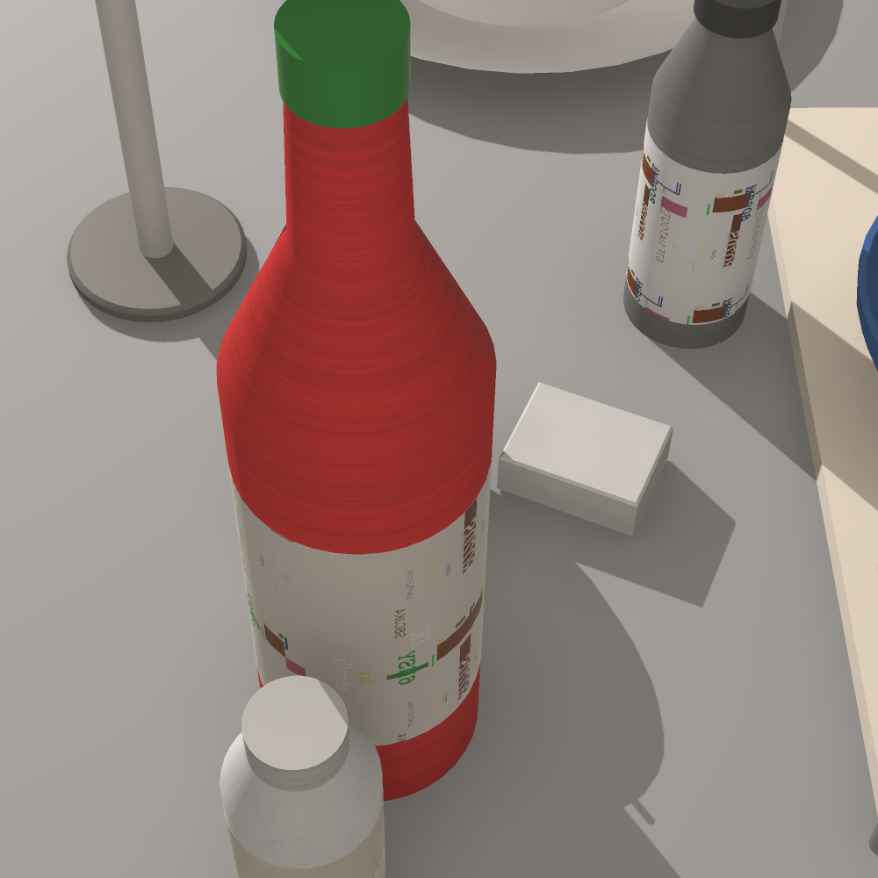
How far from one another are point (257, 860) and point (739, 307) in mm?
322

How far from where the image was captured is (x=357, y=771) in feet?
1.669

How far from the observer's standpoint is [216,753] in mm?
610

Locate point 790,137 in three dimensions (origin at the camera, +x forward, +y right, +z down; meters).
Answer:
(0.790, 0.158, -0.136)

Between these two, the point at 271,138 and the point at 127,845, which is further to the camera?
the point at 271,138

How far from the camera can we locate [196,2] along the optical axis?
863mm

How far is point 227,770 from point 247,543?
0.068m

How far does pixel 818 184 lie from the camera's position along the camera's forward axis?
0.771m

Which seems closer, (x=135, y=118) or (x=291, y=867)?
(x=291, y=867)

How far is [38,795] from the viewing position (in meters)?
0.600

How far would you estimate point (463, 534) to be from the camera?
0.498 metres

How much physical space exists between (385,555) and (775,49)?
264mm

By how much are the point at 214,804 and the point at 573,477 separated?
0.587 ft

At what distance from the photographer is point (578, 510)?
2.196 ft

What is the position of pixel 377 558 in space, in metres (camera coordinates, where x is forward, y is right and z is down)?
(0.484, -0.017, 0.033)

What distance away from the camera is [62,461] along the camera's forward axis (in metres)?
0.688

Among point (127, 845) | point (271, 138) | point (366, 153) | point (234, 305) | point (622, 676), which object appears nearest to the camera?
point (366, 153)
